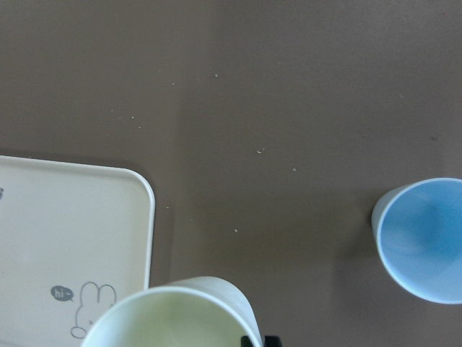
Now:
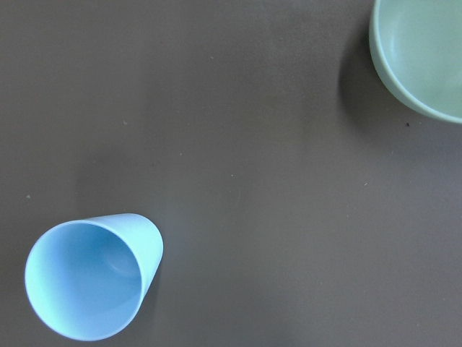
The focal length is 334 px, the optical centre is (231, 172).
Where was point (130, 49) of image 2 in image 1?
[410, 22]
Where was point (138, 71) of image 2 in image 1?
[418, 43]
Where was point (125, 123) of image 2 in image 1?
[402, 96]
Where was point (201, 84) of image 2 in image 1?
out of view
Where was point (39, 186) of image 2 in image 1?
[306, 160]
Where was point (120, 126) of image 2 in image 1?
[397, 99]
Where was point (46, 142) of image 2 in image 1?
[316, 117]
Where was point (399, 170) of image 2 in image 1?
out of view
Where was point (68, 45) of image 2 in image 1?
[342, 22]
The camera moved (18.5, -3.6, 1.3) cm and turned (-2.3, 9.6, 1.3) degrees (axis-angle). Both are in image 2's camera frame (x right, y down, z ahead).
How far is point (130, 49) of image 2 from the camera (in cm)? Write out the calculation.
In image 1: (410, 22)
Lens distortion: small
With the camera's turn undone = (410, 22) rotated by (2.3, -9.6, -1.3) degrees = (343, 14)
Shift in x = 343 - 130 = 213 px
Pixels from centre = 343 - 231 = 112 px
Depth = (focal length * move right - pixels from centre * move ahead) / shift = (334 * 18.5 - 112 * 1.3) / 213 = (6179 - 145.6) / 213 = 6033.4 / 213 = 28.3 cm
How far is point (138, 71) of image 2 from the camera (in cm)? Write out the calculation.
In image 1: (418, 43)
Lens distortion: small
With the camera's turn undone = (418, 43) rotated by (2.3, -9.6, -1.3) degrees = (350, 34)
Shift in x = 350 - 138 = 212 px
Pixels from centre = 350 - 231 = 119 px
Depth = (focal length * move right - pixels from centre * move ahead) / shift = (334 * 18.5 - 119 * 1.3) / 212 = (6179 - 154.7) / 212 = 6024.3 / 212 = 28.4 cm
